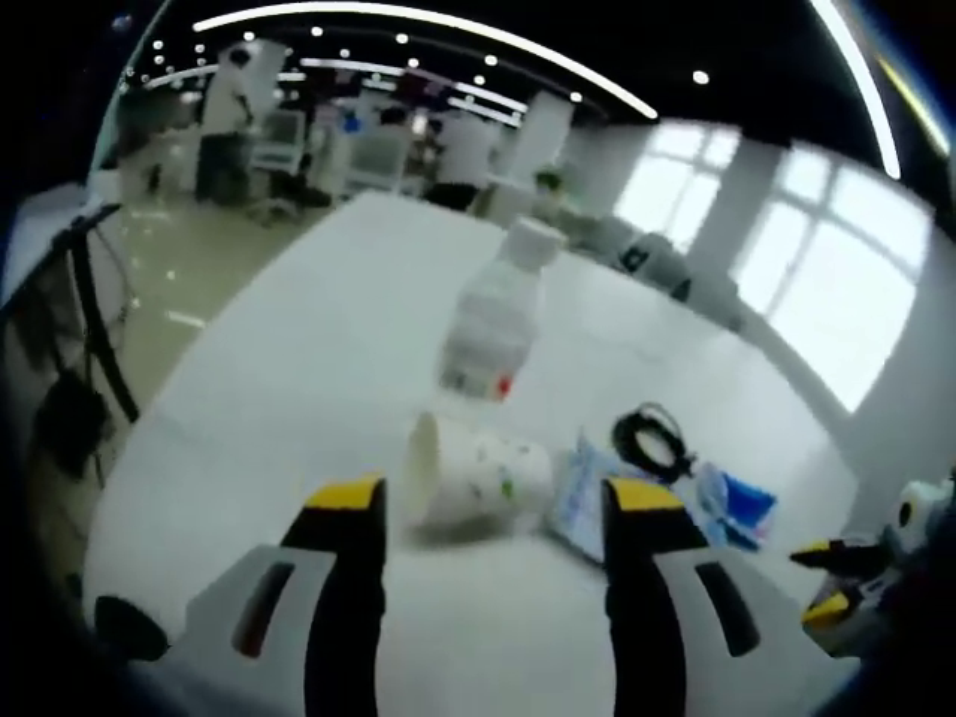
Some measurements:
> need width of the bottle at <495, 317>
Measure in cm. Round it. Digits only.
5
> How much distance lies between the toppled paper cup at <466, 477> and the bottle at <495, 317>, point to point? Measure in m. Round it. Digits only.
0.09
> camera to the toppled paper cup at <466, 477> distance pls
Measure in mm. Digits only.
163
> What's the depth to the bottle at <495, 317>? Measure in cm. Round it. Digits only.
18
